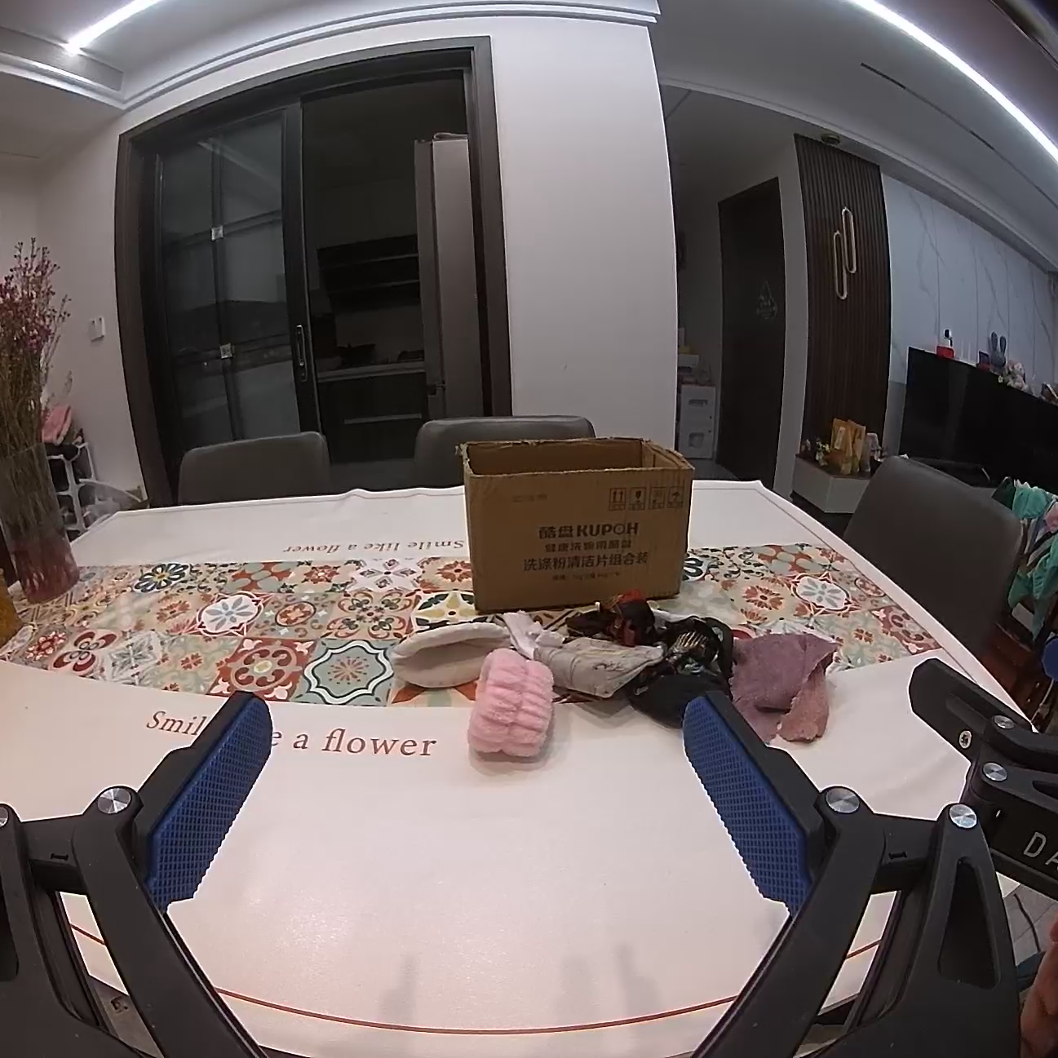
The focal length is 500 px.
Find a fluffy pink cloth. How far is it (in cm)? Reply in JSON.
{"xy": [512, 702], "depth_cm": 33.6}
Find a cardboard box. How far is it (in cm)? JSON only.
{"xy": [571, 522], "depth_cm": 48.6}
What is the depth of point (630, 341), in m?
1.548
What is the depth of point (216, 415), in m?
1.813
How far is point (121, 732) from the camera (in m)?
0.359
